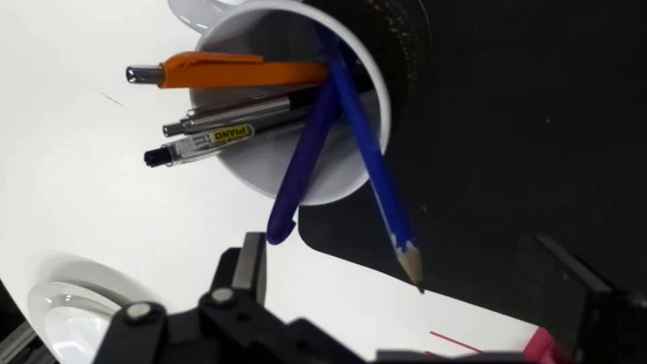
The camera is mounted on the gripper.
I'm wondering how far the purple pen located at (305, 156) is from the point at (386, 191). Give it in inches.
around 2.2 in
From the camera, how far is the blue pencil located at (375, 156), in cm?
around 18.2 cm
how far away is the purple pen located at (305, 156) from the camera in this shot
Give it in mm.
around 215 mm
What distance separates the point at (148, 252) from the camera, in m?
around 0.464 m
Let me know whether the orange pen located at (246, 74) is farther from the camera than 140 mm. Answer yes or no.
yes
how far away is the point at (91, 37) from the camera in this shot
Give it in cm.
around 35.4 cm
